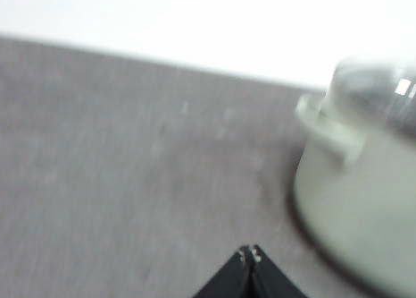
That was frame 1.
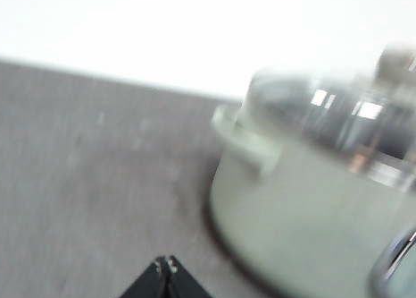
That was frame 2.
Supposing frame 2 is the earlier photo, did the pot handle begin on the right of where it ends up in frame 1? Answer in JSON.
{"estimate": "no"}
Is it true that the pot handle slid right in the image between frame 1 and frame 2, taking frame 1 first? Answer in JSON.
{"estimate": "no"}
